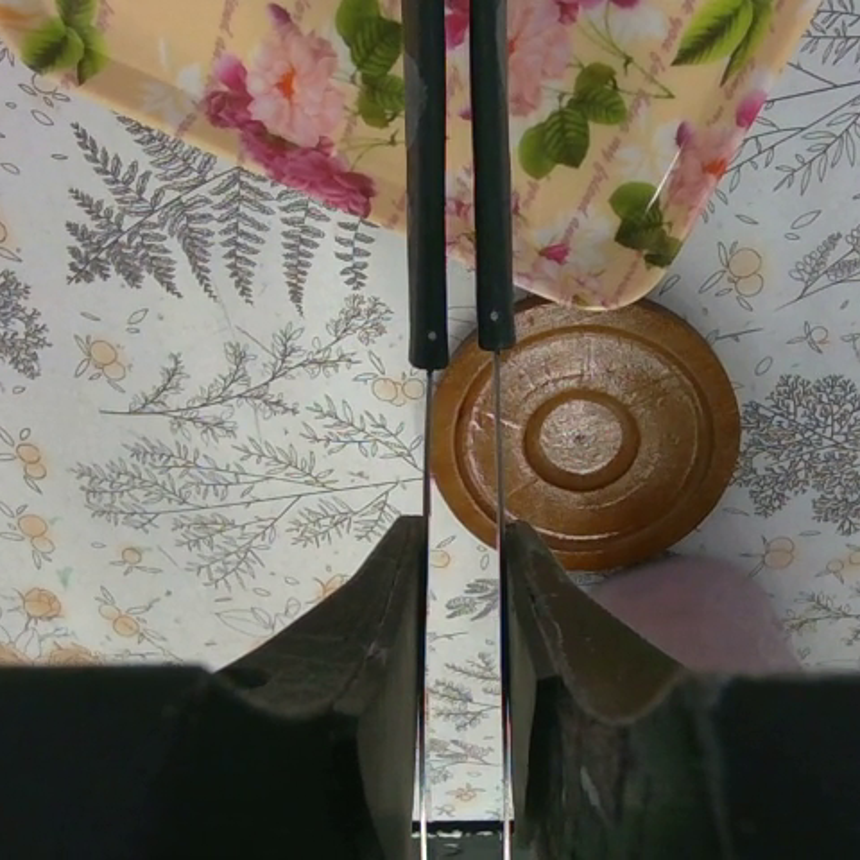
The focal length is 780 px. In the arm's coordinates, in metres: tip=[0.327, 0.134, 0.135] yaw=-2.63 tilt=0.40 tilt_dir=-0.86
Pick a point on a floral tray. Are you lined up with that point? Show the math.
Floral tray: pixel (264, 79)
Spot straight below the gripper: (501, 316)
Error right in the image ≈ -0.072 m
Error up in the image ≈ 0.075 m
Image right, in the arm's axes = (cos(yaw), sin(yaw)) = (cos(-2.63), sin(-2.63)) = (-0.872, -0.490)
Image up, in the arm's axes = (-sin(yaw), cos(yaw)) = (0.490, -0.872)
Move = error right × image right + error up × image up = -0.072 × (-0.872, -0.490) + 0.075 × (0.490, -0.872) = (0.100, -0.030) m
New position = tip + move = (0.327, 0.134) + (0.100, -0.030) = (0.427, 0.104) m
Length of the move = √(0.100² + (-0.030)²) = 0.104 m
Lined up (within 0.02 m)? 0.104 ≥ 0.02, so no
